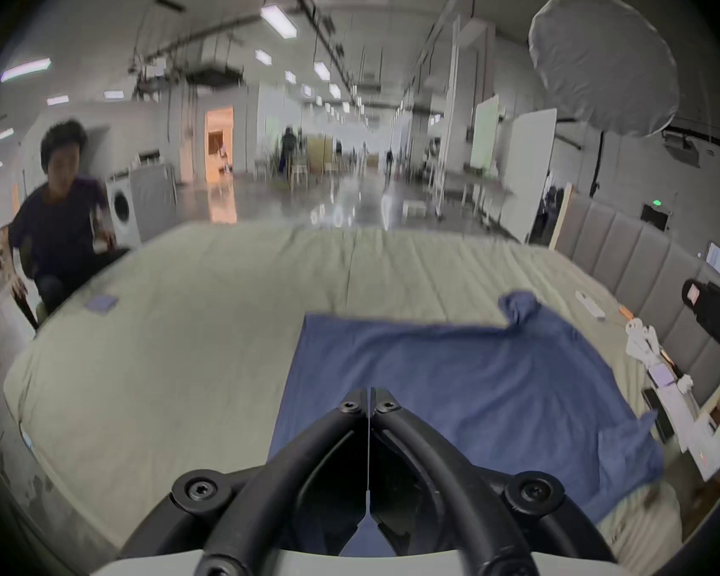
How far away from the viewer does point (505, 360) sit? 40.2cm
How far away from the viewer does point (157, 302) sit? 46.1cm
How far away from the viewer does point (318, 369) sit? 37.0cm
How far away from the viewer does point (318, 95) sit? 568.6cm
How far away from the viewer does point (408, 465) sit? 6.3cm
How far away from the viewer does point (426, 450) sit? 6.1cm
